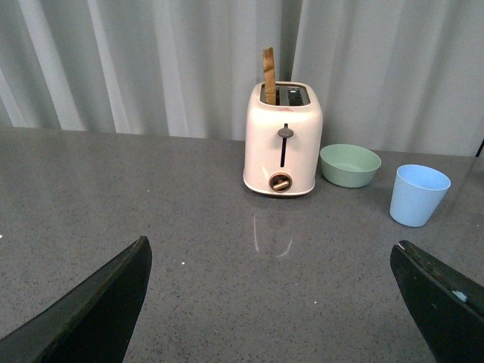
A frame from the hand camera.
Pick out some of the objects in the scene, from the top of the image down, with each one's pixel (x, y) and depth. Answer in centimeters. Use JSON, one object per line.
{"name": "gray curtain", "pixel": [395, 75], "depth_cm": 65.2}
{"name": "white toaster", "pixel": [283, 140], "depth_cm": 47.8}
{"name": "green bowl", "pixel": [345, 165], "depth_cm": 66.6}
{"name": "blue cup", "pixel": [418, 190], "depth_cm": 45.3}

